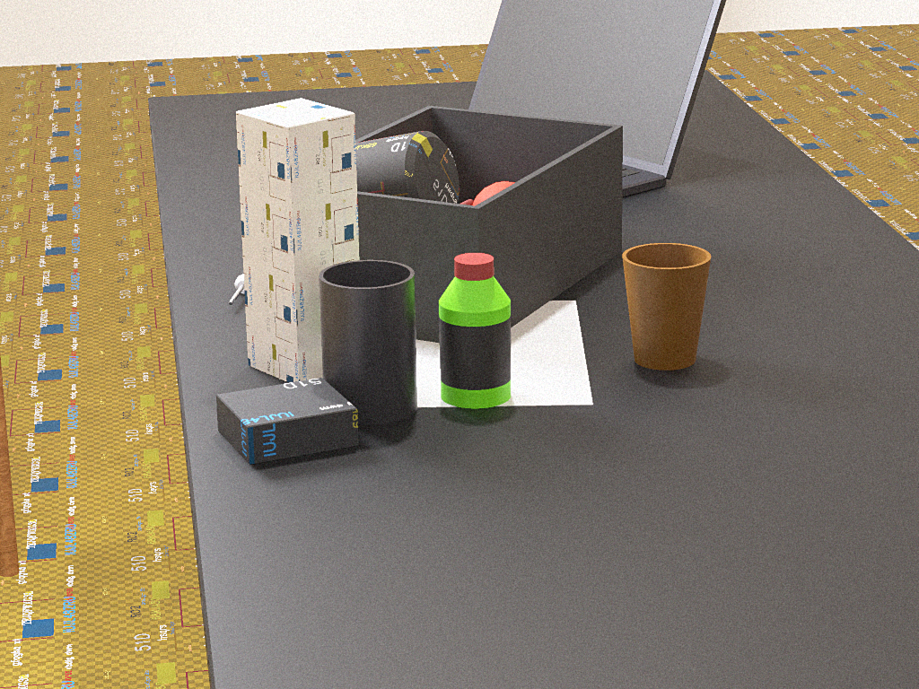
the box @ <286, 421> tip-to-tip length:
0.11 meters
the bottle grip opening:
0.05 meters
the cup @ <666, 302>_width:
0.06 meters
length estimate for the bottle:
0.12 meters
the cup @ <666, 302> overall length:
0.11 meters
